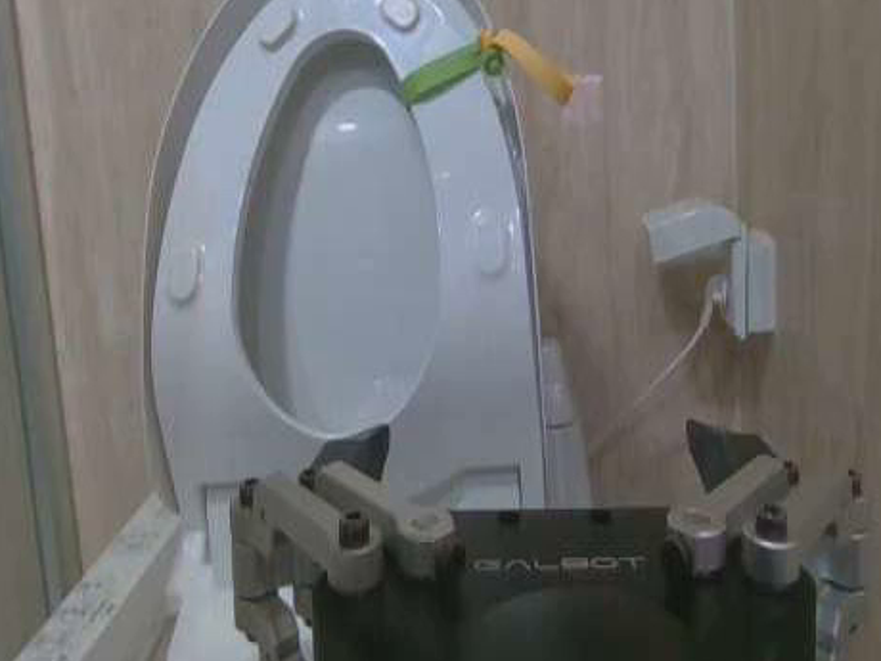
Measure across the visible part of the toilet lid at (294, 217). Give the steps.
Actual size ≈ 36.9 cm
Edges: (148, 225), (525, 205)
Size in the image = √((525 - 148)² + (225 - 205)²) = 378 px
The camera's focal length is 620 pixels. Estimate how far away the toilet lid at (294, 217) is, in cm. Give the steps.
Depth = focal length · actual size / size in the image = 620 · 36.9 / 378 = 60.5 cm
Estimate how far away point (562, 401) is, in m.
0.75
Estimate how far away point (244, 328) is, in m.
0.59
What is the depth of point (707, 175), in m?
0.91
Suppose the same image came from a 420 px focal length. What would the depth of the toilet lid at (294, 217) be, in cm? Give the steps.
Depth = focal length · actual size / size in the image = 420 · 36.9 / 378 = 41.0 cm
